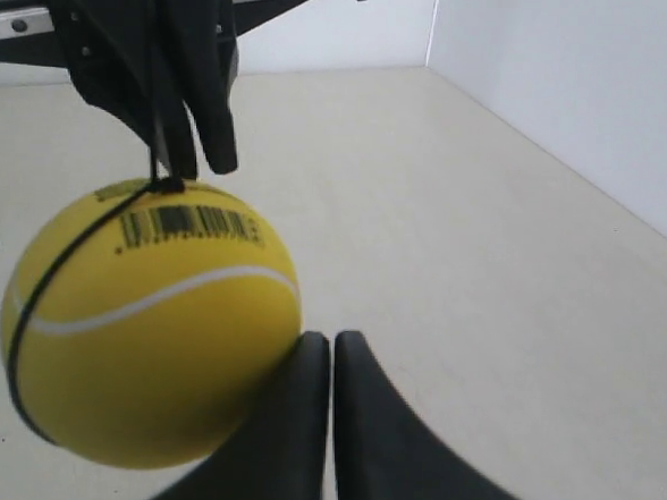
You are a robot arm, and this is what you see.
<question>is the ball at (150, 323) further away than 9 inches from cam</question>
<answer>No</answer>
<question>is the camera less than 10 inches away from pixel (455, 160)</question>
<answer>No</answer>
<question>From this vantage point, how far off is pixel (636, 452)? In inches, please.</question>
<answer>12.9 inches</answer>
<question>what depth is pixel (471, 120) at
In inches, please.</question>
<answer>28.7 inches</answer>
<question>Compute the depth of pixel (172, 352) in camera coordinates. In inches, please.</question>
<answer>3.8 inches</answer>
<question>What depth would a depth sensor at the camera report for pixel (48, 362)? In inches, please.</question>
<answer>3.7 inches</answer>
